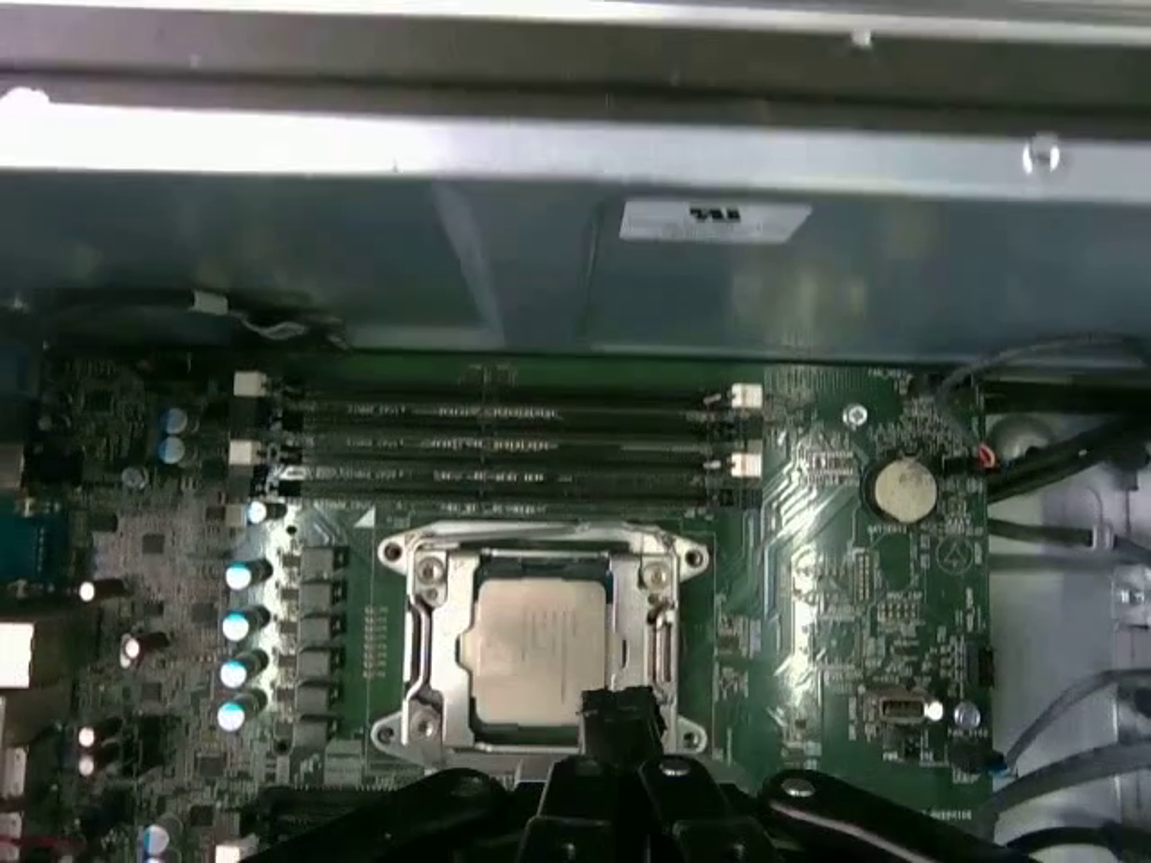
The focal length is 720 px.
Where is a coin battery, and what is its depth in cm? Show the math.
Location: (903, 488)
Opposite edges: (883, 463), (924, 518)
Span in the image = √((924 − 883)² + (518 − 463)²) = 69 px
Actual span ≈ 2.1 cm
Depth = focal length × actual span / span in the image = 720 × 2.1 / 69 = 21.9 cm
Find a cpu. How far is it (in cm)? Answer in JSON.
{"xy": [535, 640], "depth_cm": 21.3}
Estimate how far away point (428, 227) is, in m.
0.128
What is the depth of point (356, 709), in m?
0.218
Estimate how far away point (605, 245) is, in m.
0.133
